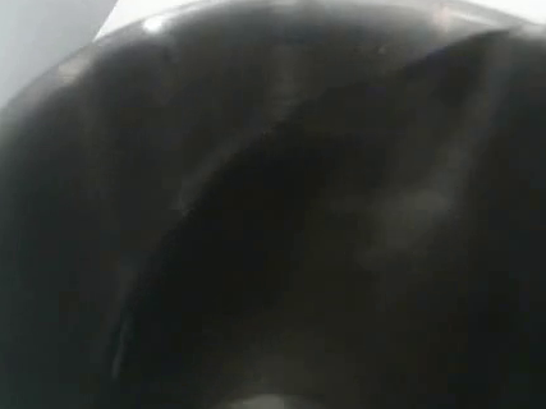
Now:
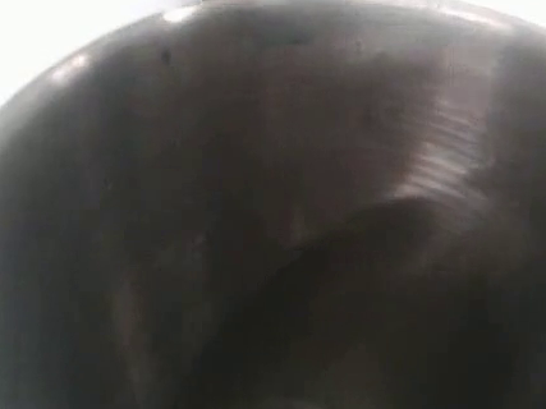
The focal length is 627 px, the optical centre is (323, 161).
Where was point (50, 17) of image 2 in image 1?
out of view
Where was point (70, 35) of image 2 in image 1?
out of view
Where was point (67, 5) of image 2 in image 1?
out of view
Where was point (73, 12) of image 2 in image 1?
out of view
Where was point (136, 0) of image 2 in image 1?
out of view
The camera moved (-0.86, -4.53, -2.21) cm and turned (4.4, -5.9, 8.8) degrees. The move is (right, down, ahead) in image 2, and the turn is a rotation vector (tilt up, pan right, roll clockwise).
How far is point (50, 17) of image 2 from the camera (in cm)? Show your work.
Match in image 1: out of view, so can't triangulate
Depth ≈ 57.0 cm
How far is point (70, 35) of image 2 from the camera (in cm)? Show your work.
Match in image 1: out of view, so can't triangulate
Depth ≈ 58.3 cm
